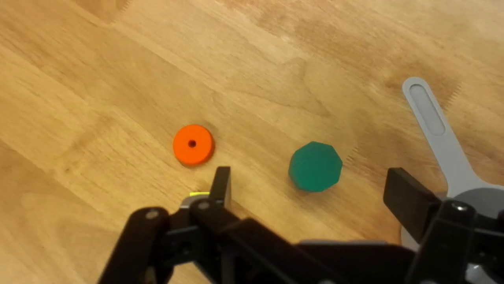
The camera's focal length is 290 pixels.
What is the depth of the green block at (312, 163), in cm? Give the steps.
Physical span: about 3.7 cm
Edge pixels: (302, 146), (327, 188)
Span in pixels = sqrt((327 - 302)^2 + (188 - 146)^2) = 49 px
Distance from the camera = focal length * physical span / span in pixels = 290 * 3.7 / 49 = 21.9 cm
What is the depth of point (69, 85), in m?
0.29
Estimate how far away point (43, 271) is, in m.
0.26
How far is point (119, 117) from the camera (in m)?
0.28
